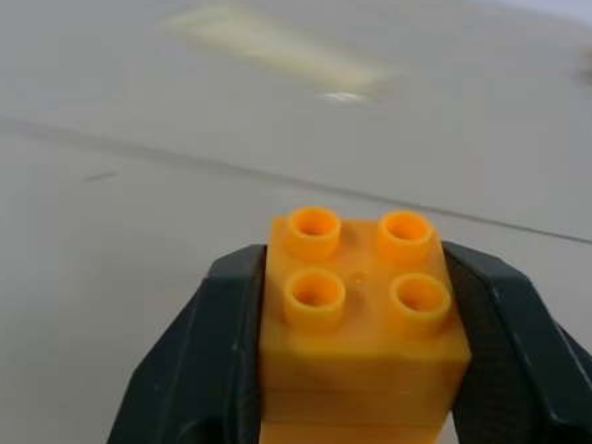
Query: Pixel (389, 242) further away than pixel (132, 382)?
Result: Yes.
Query: Please tell me the depth of pixel (309, 434) as seen from the camera. Roughly is fine.
Result: About 9 centimeters.
Query: i need the depth for the orange-yellow cube at (354, 334)
Roughly is fine.
Result: About 8 centimeters.
Query: Range to pixel (341, 431)? Roughly is fine.
Result: About 9 centimeters.
Query: Depth estimate for pixel (232, 299), please. Roughly is fine.
Result: About 7 centimeters.
